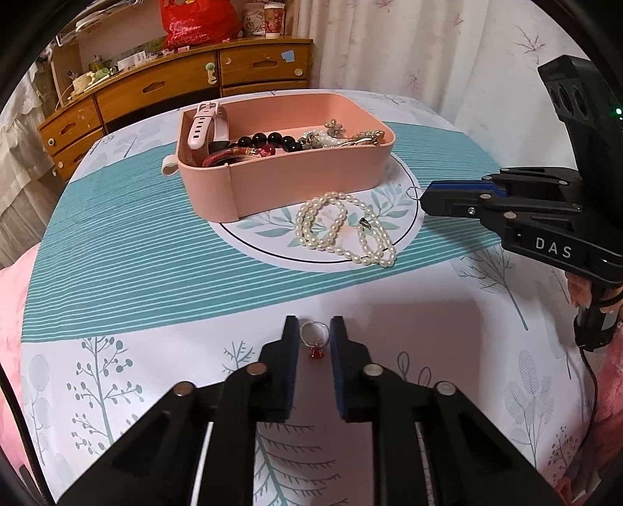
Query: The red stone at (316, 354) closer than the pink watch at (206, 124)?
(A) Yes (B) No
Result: (A) Yes
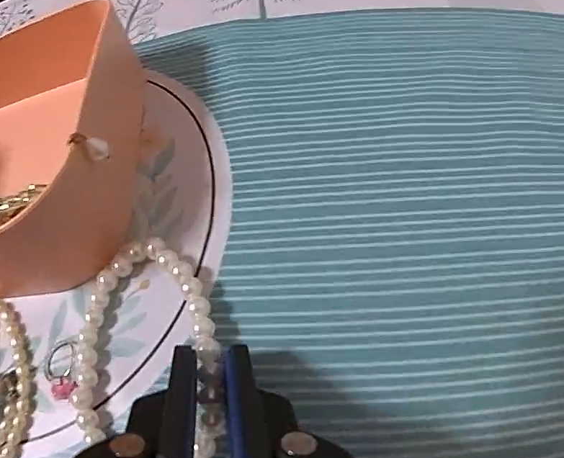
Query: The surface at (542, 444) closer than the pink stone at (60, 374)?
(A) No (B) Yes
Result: (B) Yes
